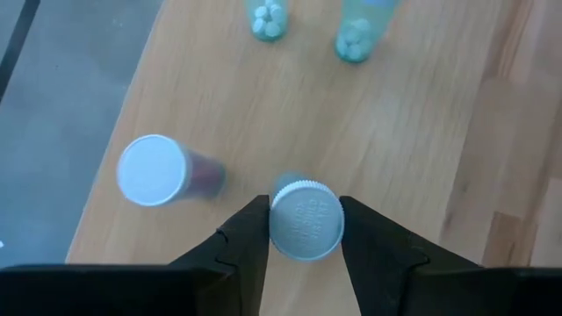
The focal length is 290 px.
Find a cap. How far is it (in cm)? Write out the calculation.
Pixel: (307, 210)
Edges: (306, 180), (306, 260)
Span in the image = 260 - 180 = 80 px
True span: about 2.6 cm
Distance from the camera = focal length * true span / span in the image = 290 * 2.6 / 80 = 9.4 cm
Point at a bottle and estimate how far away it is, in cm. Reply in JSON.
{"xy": [367, 14], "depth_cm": 13.0}
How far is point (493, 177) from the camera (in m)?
0.288
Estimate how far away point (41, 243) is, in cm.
116.3
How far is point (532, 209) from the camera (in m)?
0.283
